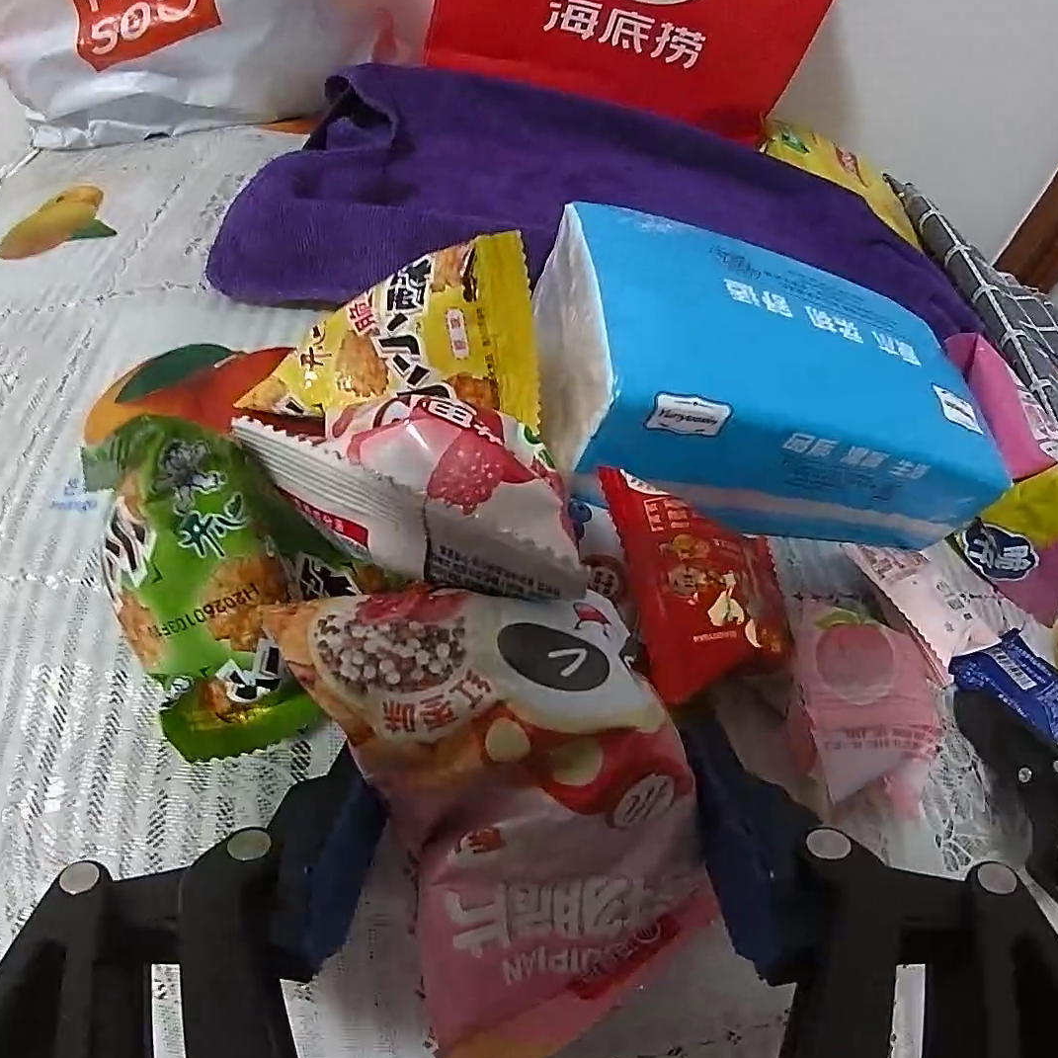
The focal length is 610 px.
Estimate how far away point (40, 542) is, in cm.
12.4
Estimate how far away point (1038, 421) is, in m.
0.17
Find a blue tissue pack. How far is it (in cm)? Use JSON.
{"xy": [720, 368], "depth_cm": 13.1}
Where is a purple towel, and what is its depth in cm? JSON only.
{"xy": [418, 159], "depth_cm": 25.5}
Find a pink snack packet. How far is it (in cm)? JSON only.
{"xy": [429, 489], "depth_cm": 9.4}
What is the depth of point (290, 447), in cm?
9.6
